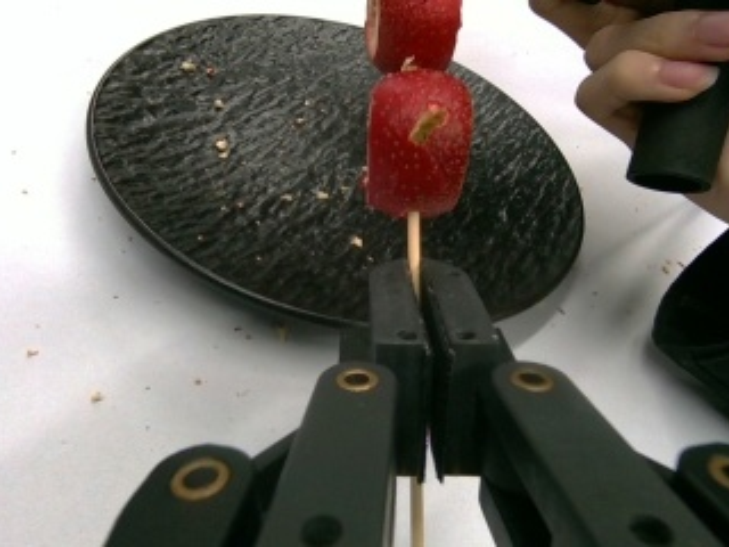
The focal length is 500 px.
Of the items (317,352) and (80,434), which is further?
(317,352)

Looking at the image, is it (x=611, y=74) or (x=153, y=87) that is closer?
(x=611, y=74)

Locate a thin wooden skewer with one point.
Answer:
[411,242]

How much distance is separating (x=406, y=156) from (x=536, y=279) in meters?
0.105

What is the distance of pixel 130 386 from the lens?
0.462ft

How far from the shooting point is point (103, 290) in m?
0.159

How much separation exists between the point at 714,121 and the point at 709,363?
0.086 meters

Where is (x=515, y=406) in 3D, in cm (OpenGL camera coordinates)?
(2.0, -1.8, -6.5)

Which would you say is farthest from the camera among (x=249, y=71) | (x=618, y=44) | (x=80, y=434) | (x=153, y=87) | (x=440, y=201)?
(x=249, y=71)

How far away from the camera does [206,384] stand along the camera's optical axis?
0.147 metres

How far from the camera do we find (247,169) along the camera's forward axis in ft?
0.649

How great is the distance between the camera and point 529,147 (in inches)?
9.73

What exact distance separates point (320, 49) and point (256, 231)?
0.465 ft

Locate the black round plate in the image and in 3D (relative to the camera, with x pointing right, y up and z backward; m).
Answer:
[256, 172], at (-0.043, 0.041, -0.198)

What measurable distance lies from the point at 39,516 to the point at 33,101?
174 mm

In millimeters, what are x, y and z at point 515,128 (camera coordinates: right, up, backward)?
(78, 75, -255)

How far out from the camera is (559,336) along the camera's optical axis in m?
0.195

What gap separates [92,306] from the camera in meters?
0.154

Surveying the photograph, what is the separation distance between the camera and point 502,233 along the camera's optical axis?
0.205 m
